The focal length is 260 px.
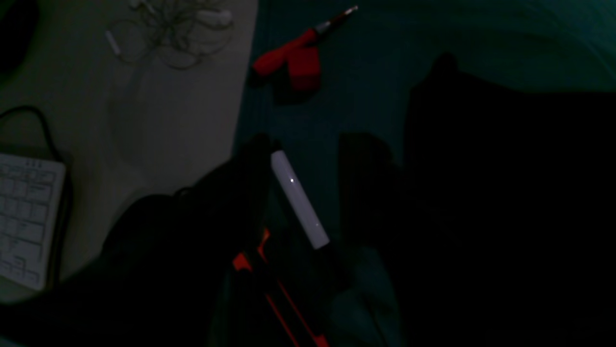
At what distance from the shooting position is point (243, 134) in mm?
269

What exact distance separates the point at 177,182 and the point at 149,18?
0.652ft

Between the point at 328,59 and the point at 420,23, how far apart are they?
11.1 centimetres

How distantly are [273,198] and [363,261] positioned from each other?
104 millimetres

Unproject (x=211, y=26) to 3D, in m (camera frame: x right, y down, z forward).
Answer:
(-0.115, -0.169, 0.294)

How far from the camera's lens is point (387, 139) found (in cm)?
26.5

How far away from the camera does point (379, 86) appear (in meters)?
0.275

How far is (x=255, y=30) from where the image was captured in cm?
29.2

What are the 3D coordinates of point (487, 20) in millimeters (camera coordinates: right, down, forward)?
(192, -172, 285)

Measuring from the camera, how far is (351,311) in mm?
232

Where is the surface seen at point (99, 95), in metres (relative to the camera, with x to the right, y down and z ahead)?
(-0.233, -0.088, 0.282)

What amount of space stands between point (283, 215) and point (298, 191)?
29 mm

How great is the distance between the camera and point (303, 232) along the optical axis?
247 millimetres

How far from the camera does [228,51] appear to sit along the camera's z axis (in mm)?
288

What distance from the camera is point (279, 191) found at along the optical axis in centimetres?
25.6

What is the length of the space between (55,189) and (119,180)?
0.166 ft

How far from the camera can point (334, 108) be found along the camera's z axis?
272 mm

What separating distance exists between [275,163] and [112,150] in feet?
0.575
